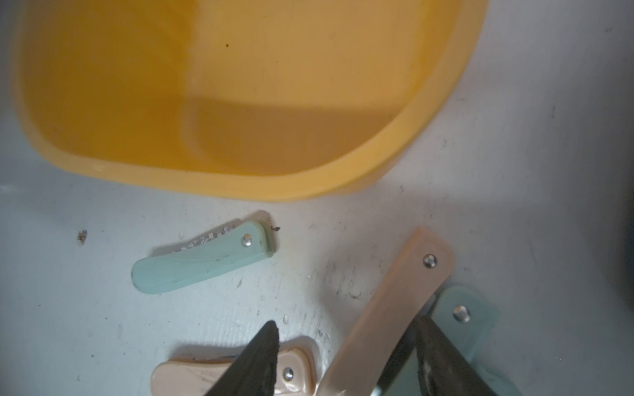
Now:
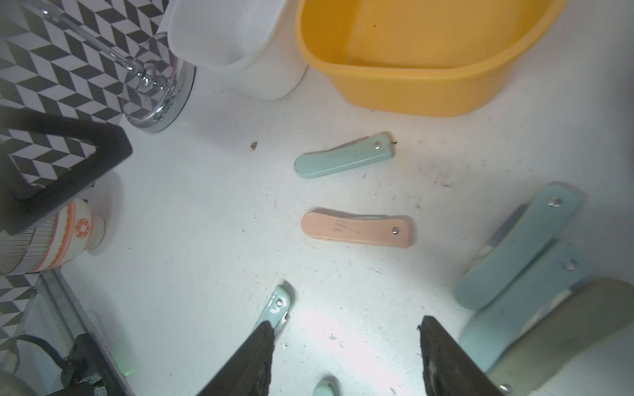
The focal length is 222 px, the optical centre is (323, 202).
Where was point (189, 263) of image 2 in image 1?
out of view
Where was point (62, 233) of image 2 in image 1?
out of view
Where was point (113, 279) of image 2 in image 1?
out of view
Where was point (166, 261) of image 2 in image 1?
out of view
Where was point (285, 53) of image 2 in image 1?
hidden
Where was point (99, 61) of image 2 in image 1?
out of view
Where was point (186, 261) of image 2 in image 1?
out of view
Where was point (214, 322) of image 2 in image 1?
out of view
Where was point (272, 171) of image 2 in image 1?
[112, 276]
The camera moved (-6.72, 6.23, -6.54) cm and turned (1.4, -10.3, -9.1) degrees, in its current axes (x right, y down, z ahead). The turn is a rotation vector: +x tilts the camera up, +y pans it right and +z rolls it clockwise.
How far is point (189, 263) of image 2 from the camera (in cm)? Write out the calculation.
Same point in image 1: out of view, so can't triangulate
Depth by eye ≈ 27.0 cm
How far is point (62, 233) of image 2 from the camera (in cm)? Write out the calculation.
Same point in image 1: out of view, so can't triangulate
Depth by eye ≈ 29.1 cm
